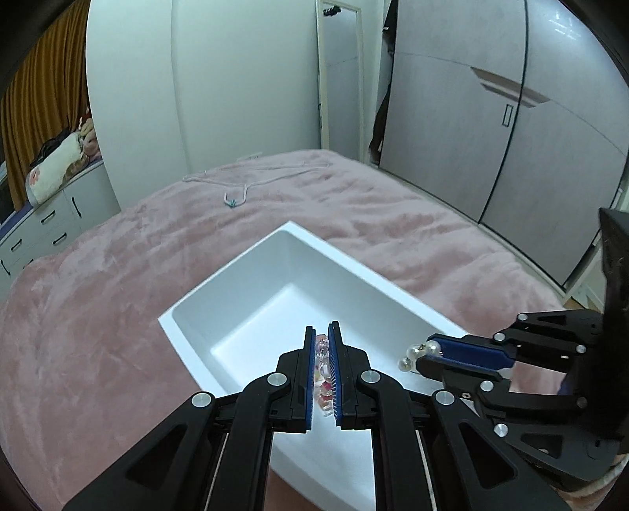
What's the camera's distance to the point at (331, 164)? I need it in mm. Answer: That's 602 mm.
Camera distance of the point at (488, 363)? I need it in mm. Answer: Roughly 111 mm from the viewpoint.
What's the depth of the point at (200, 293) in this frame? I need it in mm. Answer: 224 mm or so.
